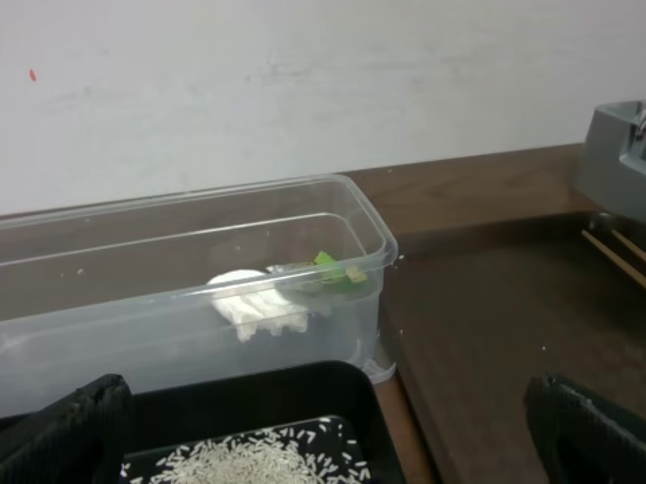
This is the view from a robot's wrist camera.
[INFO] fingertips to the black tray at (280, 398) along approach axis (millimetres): 128
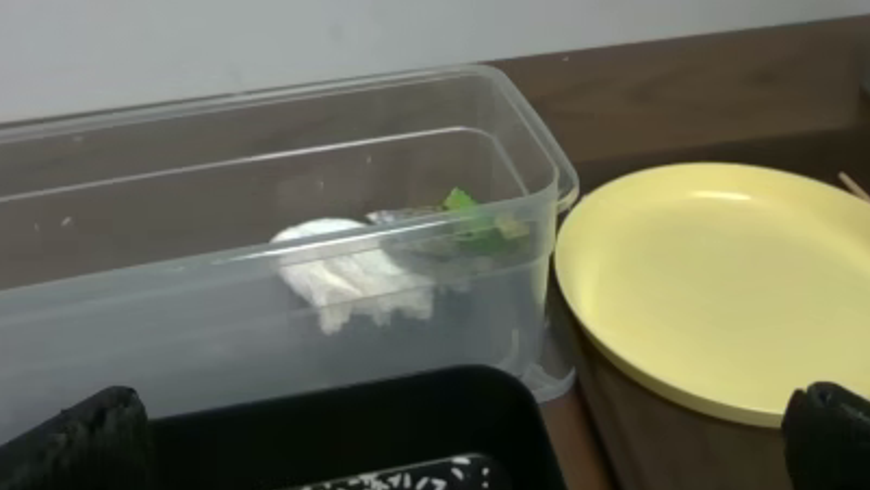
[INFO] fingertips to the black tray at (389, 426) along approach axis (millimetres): 127
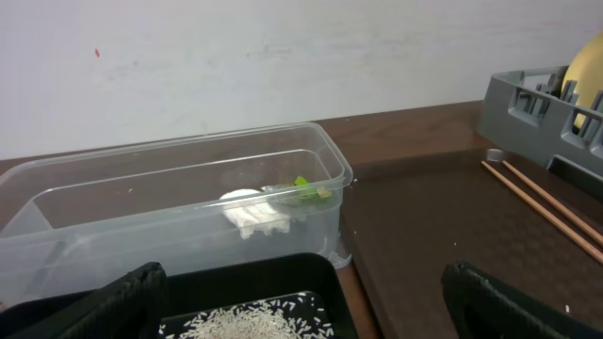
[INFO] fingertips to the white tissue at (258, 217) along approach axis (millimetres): 145
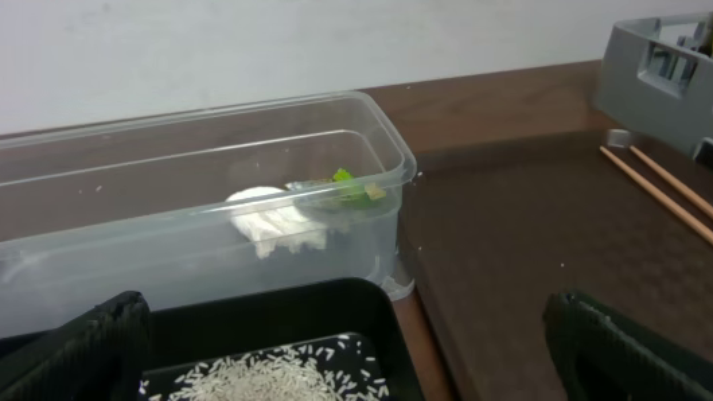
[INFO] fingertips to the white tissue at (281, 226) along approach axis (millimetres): 145
